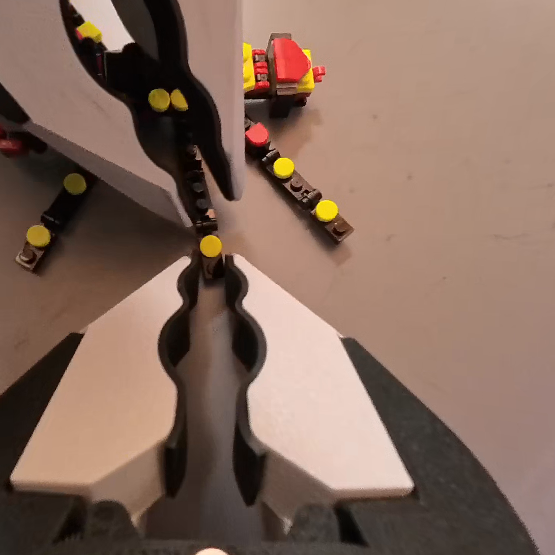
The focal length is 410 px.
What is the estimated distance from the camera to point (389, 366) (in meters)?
0.160

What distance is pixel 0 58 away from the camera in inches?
3.25

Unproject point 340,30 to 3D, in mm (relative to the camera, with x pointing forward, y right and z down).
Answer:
(196, 25, -110)

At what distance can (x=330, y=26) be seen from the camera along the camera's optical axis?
195mm

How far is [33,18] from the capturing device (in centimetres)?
8.3

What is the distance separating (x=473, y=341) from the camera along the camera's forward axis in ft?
0.556

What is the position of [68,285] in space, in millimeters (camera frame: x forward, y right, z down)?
(143, -79, 4)

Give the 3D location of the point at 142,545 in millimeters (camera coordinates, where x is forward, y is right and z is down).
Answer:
(49, -18, 35)

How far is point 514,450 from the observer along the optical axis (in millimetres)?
161

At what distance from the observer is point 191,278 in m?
0.119

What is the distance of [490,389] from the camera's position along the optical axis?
16.6cm

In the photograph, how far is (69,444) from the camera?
0.209 ft
